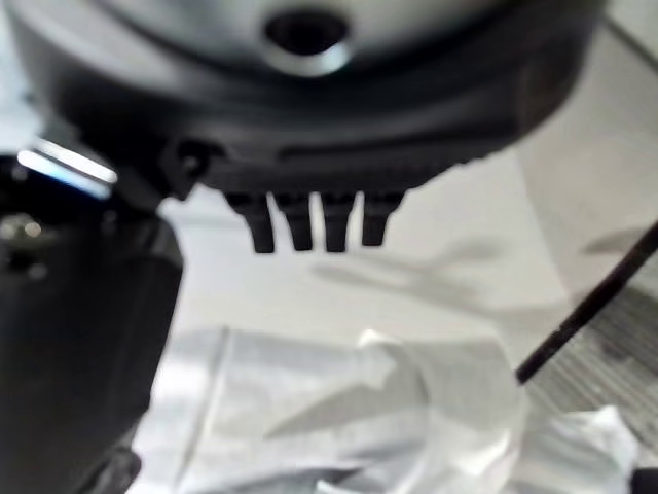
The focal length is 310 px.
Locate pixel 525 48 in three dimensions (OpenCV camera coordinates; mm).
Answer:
(30, -32, 47)

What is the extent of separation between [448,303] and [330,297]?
226mm

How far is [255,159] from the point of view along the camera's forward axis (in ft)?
0.213

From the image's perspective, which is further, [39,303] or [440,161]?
[440,161]

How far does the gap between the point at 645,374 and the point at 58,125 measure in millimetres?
896

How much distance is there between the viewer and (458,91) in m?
0.051

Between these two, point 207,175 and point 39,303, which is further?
point 207,175

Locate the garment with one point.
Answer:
[339, 413]

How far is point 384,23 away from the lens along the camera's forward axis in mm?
46

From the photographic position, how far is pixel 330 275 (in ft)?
1.733

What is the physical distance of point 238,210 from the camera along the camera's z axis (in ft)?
0.341

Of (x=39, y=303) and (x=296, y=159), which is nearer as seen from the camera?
(x=39, y=303)

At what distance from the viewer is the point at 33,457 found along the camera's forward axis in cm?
4.5

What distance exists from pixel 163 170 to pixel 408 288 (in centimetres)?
53.6

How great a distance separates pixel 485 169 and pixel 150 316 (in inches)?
19.75

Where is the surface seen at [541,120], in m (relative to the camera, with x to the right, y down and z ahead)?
(0.044, -0.028, 0.065)

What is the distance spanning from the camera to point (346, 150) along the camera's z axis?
64 millimetres

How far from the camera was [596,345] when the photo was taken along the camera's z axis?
26.45 inches
